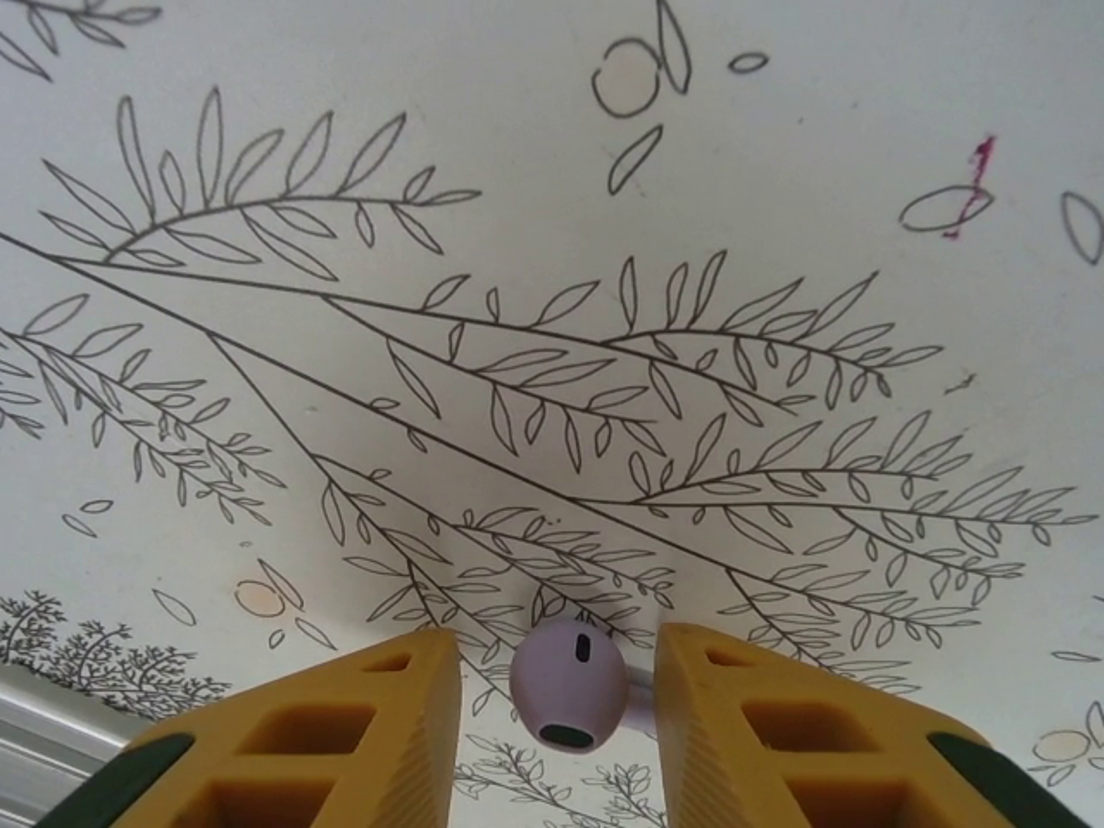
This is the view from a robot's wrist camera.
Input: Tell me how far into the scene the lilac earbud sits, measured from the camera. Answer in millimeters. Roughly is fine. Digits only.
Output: 83
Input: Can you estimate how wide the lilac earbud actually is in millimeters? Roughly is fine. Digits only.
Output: 15
